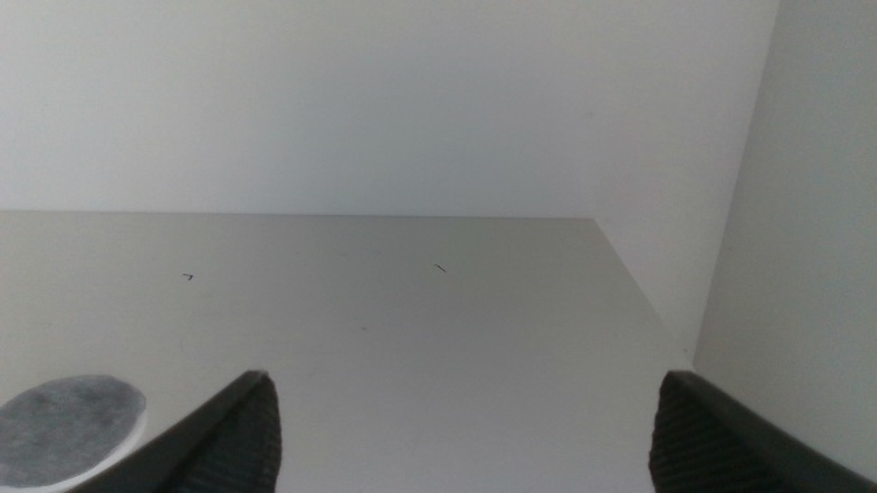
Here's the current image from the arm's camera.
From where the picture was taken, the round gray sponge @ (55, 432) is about 13.7 inches away.
